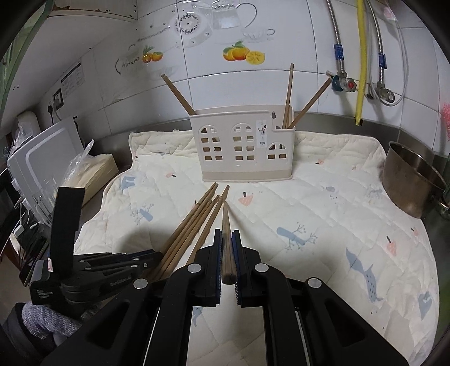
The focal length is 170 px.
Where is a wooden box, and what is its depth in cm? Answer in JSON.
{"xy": [95, 171], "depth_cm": 41.1}
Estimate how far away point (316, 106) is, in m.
0.36
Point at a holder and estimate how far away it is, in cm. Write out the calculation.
Pixel: (241, 146)
Edges: (196, 148), (294, 144)
Size in the image = sqrt((294 - 196)**2 + (148 - 144)**2) = 98 px
Physical size ~ 18.6 cm
Depth = focal length * physical size / size in the image = 170 * 18.6 / 98 = 32.3 cm
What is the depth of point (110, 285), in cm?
10.7
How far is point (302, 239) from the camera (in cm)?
21.7
